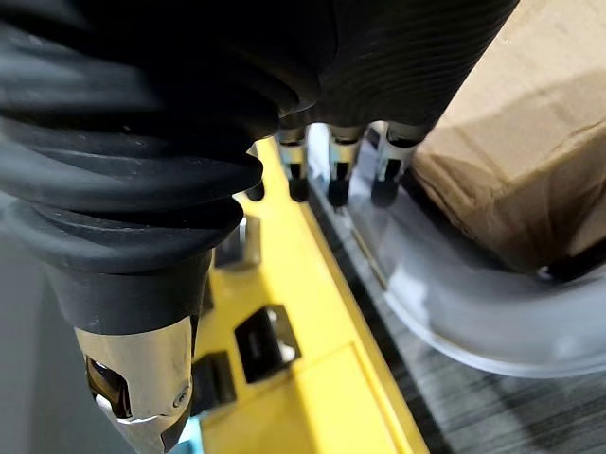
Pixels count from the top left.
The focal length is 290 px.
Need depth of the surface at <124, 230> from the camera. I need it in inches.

2.1 inches

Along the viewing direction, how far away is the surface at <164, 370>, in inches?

2.8 inches

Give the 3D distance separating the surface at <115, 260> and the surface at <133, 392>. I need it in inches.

1.6 inches

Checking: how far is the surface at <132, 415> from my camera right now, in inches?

3.0 inches

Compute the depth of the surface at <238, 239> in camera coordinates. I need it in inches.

23.1 inches

